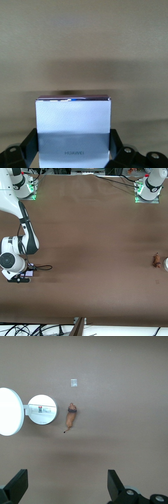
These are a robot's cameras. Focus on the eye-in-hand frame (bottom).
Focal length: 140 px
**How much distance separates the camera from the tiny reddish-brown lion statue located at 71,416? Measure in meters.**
About 0.505 meters.

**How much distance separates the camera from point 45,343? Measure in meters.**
About 0.532 meters.

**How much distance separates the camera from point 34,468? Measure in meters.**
About 0.577 meters.

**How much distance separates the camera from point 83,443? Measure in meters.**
About 0.573 meters.

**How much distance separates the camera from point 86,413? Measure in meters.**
About 0.563 meters.

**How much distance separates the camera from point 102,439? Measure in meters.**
About 0.574 meters.

